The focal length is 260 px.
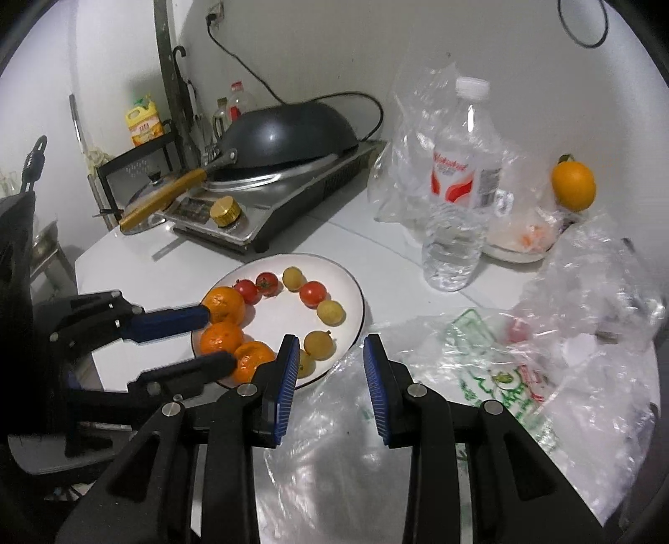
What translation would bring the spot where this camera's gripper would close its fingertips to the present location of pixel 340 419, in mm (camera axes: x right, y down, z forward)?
(7, 81, 55)

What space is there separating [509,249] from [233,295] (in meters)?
0.33

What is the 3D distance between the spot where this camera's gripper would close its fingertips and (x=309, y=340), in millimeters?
93

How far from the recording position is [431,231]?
0.25 metres

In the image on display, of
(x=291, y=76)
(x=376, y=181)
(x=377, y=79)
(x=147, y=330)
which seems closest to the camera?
(x=147, y=330)

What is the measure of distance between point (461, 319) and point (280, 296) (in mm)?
195

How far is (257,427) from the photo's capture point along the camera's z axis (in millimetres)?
65

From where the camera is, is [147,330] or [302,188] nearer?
[147,330]

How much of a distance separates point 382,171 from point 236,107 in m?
0.49

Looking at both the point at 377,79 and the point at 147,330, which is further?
the point at 377,79

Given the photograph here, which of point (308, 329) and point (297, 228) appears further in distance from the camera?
point (297, 228)

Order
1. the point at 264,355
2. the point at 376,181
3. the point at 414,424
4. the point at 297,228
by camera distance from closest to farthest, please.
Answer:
1. the point at 414,424
2. the point at 264,355
3. the point at 376,181
4. the point at 297,228

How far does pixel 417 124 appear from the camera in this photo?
24.7 cm

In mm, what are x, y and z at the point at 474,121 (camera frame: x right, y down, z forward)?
(125, -132, 169)

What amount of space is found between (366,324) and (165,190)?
39.4cm

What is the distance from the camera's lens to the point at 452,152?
18.9 centimetres

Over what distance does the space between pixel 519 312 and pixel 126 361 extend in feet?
1.43

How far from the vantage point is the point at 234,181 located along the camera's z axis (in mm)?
374

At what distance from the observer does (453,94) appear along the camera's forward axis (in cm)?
27.7

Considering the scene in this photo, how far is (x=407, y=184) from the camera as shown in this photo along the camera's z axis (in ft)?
0.97

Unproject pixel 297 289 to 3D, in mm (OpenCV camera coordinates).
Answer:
(-37, 18, 288)

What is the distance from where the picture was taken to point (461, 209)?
21.1 cm

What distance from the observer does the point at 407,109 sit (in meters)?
0.26

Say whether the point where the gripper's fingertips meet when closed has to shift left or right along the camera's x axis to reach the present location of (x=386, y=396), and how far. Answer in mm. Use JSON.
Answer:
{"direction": "right", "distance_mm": 17}

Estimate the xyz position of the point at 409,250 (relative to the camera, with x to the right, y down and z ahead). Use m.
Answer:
(0.107, -0.032, 0.343)

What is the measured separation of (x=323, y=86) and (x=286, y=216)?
1.400 ft

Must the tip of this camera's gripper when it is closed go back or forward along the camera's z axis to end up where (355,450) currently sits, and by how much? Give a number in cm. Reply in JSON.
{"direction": "forward", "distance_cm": 3.3}
